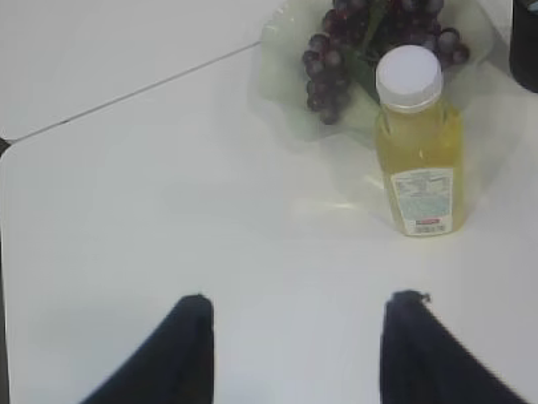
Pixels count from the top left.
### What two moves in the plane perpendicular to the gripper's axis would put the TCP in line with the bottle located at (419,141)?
right 3.4 inches, then down 2.7 inches

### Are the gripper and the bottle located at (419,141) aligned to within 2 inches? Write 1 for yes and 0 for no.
0

